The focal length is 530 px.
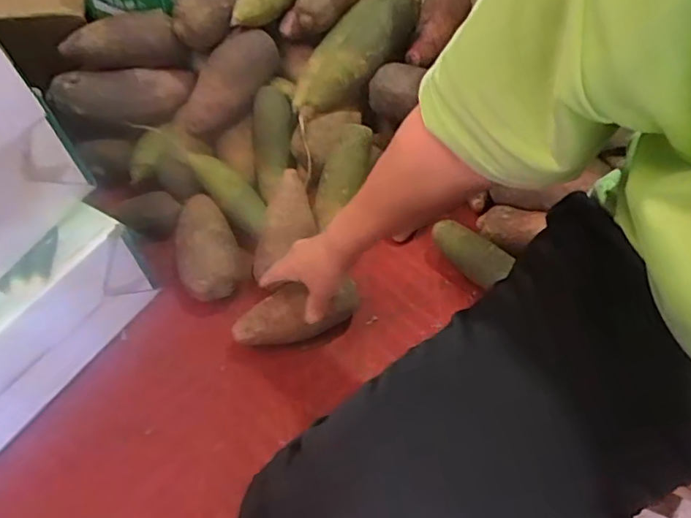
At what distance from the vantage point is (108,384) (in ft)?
2.295

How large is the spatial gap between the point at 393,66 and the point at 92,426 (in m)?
0.594

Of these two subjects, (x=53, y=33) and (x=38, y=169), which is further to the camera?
(x=53, y=33)

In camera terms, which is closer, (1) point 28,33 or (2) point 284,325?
(2) point 284,325

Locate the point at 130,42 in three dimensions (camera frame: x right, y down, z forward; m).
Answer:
(-0.290, -0.300, 0.799)

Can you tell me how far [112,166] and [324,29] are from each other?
38.0cm

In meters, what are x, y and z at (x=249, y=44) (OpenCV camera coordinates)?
(-0.130, -0.306, 0.797)

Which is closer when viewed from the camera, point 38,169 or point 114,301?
point 38,169

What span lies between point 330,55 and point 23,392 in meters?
0.565

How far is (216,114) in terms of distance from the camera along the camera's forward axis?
0.825 metres

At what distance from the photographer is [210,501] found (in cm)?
61.2

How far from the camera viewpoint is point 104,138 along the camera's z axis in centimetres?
85.2

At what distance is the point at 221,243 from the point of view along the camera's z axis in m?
0.717

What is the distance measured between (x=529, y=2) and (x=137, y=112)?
71.4 centimetres

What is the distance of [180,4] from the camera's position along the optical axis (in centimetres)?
77.8

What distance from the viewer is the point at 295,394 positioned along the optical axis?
684mm

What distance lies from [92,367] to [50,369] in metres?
0.050

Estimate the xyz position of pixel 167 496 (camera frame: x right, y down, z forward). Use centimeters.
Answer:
(-19.3, 26.4, 61.7)

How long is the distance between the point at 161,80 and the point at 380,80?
0.347 metres

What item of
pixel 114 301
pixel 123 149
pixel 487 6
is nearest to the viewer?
pixel 487 6

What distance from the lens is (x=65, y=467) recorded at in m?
0.644

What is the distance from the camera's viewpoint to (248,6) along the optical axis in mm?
786

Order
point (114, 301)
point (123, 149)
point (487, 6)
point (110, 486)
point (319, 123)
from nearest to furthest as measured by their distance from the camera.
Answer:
point (487, 6), point (110, 486), point (114, 301), point (319, 123), point (123, 149)
